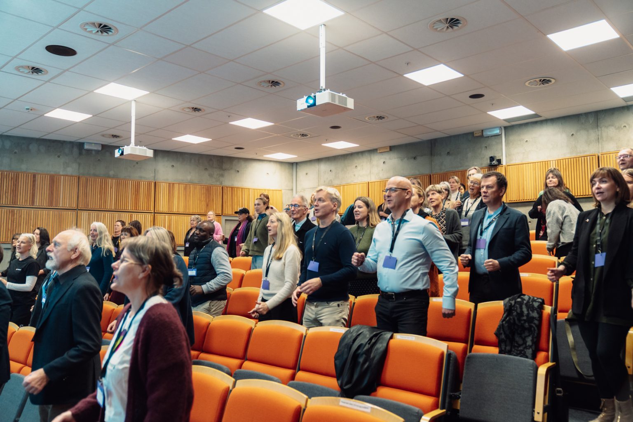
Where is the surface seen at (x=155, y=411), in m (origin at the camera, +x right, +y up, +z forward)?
(-0.47, -0.59, 1.41)

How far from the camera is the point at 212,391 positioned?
91.0 inches

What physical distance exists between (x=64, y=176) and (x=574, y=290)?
10136mm

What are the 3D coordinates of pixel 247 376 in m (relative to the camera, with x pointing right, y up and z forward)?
(-0.42, -1.00, 2.88)

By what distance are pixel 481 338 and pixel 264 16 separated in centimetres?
365

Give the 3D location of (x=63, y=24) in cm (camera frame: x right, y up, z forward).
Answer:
(-261, 192, 491)

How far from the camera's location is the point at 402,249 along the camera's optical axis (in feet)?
9.53

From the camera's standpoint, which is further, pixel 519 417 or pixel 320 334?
pixel 320 334

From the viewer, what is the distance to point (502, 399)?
251 cm

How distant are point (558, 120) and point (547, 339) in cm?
705

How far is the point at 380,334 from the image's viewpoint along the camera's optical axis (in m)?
2.67

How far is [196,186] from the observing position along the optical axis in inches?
461

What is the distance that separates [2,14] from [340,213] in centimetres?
869

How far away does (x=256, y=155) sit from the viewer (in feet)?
39.1

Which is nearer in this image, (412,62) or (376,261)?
(376,261)

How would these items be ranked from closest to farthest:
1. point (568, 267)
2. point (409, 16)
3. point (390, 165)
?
point (568, 267) < point (409, 16) < point (390, 165)

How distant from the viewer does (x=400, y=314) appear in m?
2.83

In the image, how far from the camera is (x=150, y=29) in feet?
16.5

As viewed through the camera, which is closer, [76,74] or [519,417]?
[519,417]

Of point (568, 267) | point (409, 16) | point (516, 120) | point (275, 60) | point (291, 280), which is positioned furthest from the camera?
point (516, 120)

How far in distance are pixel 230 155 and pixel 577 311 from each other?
33.3 ft

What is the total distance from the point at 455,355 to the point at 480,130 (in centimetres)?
781

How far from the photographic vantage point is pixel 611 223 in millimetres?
2686
